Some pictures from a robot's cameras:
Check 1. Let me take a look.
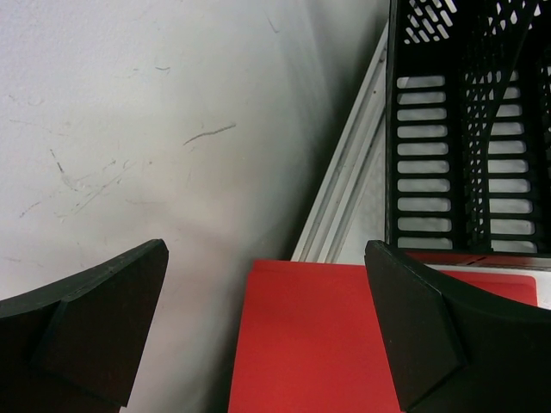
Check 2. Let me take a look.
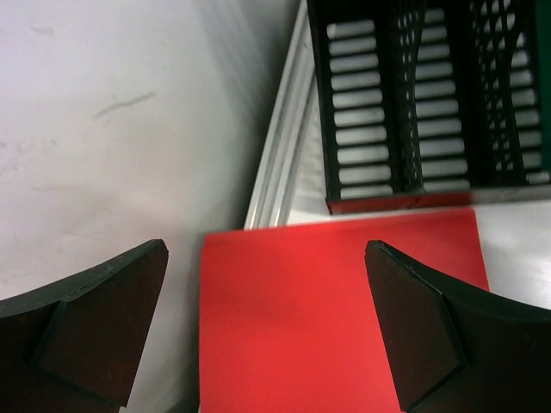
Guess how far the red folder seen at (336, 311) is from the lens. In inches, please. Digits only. 14.4
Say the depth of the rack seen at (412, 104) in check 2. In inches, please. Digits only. 12.3
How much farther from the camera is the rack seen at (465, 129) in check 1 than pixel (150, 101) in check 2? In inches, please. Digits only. 3.1
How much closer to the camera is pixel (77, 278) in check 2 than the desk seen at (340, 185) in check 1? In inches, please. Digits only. 14.4
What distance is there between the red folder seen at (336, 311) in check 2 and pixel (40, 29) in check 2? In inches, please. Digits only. 13.5
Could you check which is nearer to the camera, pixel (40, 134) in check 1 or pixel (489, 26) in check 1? pixel (40, 134) in check 1
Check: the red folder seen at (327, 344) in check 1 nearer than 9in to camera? No
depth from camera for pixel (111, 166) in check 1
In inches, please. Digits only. 8.6
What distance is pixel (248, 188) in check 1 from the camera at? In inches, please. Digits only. 15.6
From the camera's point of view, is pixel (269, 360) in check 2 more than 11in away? Yes
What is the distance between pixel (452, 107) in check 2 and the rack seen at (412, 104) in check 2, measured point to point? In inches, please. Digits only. 4.0
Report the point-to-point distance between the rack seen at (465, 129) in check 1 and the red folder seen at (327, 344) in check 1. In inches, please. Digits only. 11.4
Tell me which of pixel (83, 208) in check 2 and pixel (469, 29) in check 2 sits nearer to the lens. pixel (83, 208) in check 2
